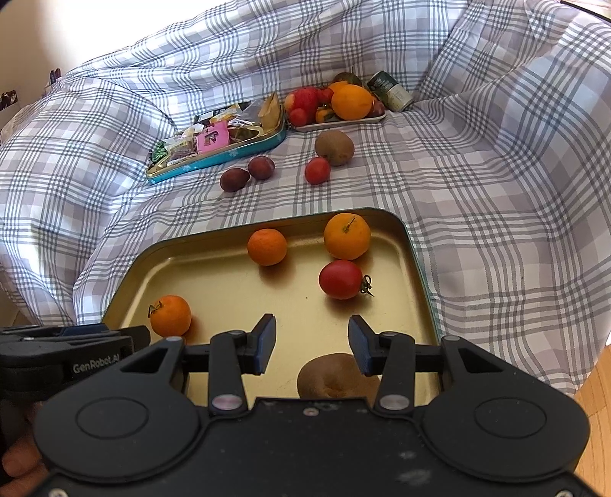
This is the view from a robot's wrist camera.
- range to point (244, 199): 39.7 cm
- straight-line distance point (330, 252) to point (477, 338): 16.3 cm
- closer: point (316, 34) or point (330, 252): point (330, 252)
- point (286, 214) depth from viewpoint: 34.9 cm
- point (477, 338) distance from viewpoint: 22.4 cm
